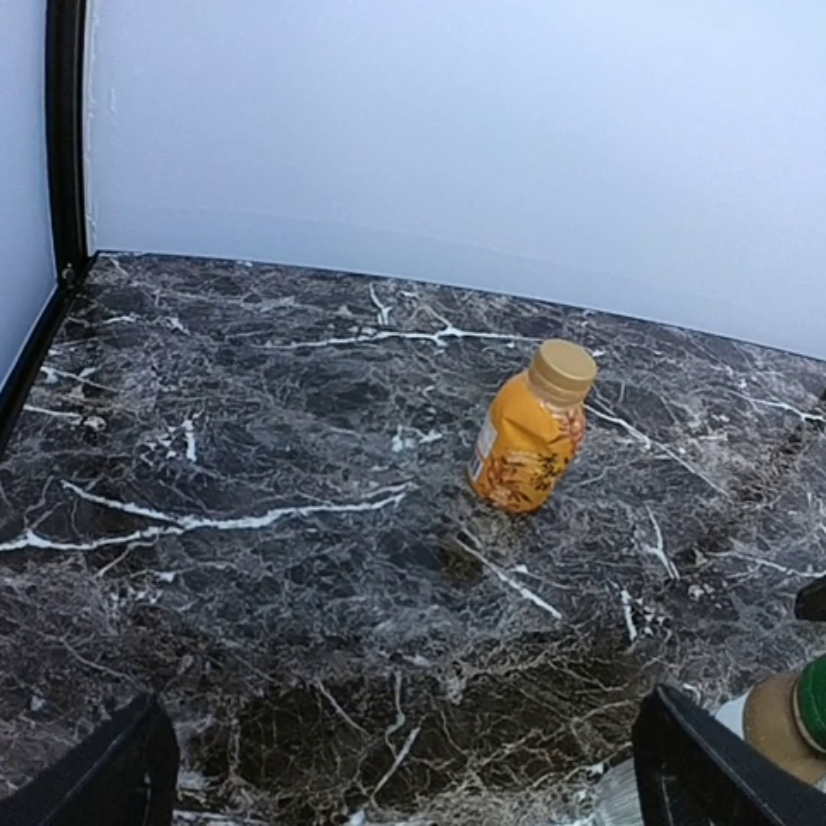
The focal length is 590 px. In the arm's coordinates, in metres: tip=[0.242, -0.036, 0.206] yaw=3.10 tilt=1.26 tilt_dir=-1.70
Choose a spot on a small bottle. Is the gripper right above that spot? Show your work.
Small bottle: at (759, 732)
Going straight down, the gripper lands: below the picture
Error right in the picture ~ 0.155 m
Error up in the picture ~ 0.012 m
Picture right, in the arm's axes = (cos(yaw), sin(yaw)) = (cos(3.10), sin(3.10)) = (-0.999, 0.042)
Picture up, in the arm's axes = (-sin(yaw), cos(yaw)) = (-0.042, -0.999)
Move = error right * picture right + error up * picture up = 0.155 * (-0.999, 0.042) + 0.012 * (-0.042, -0.999) = (-0.155, -0.005) m
Goal = tip + move = (0.242, -0.036) + (-0.155, -0.005) = (0.087, -0.041) m
Length of the move = sqrt((-0.155)**2 + (-0.005)**2) = 0.155 m
Lined up (within 0.02 m)? 0.155 >= 0.02, so no
